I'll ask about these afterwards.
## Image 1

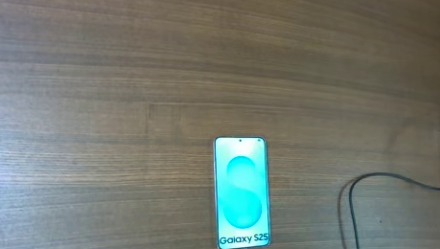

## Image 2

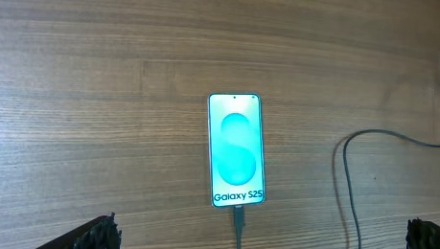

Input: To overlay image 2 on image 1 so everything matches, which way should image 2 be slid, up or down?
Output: down
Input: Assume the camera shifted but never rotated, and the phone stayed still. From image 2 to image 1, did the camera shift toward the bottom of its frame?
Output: no
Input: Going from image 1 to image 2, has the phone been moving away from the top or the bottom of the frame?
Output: the bottom
